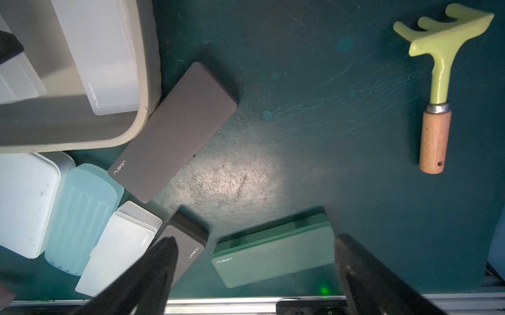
<question>What sign is the wooden handle's horizontal offset from centre if rightward counts as positive, positive or negative?</question>
<answer>positive</answer>
<question>Should a rope on the wooden handle be pulled leftwards to centre it in the frame?</question>
<answer>yes</answer>
